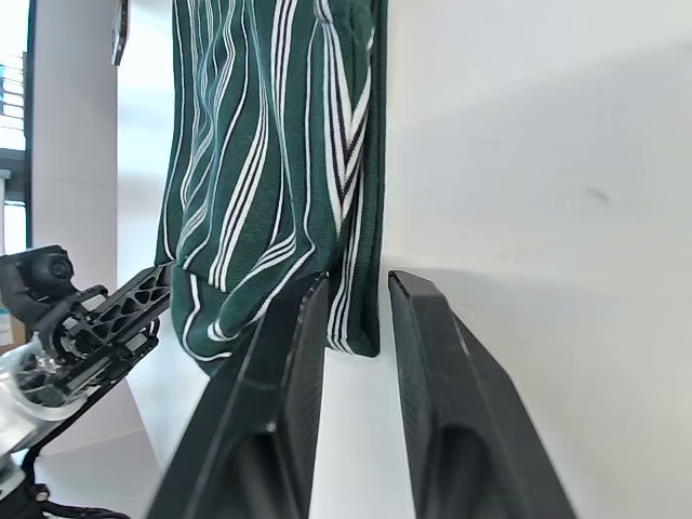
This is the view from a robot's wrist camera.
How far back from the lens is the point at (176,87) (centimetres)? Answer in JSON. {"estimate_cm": 26.2}
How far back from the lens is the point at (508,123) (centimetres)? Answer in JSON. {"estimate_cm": 7.9}
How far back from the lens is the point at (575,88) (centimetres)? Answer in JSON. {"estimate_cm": 7.0}
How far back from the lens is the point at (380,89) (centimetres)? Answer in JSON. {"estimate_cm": 10.0}
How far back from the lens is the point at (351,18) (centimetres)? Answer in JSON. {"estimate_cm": 10.3}
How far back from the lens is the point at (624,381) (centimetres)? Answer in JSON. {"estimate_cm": 6.6}
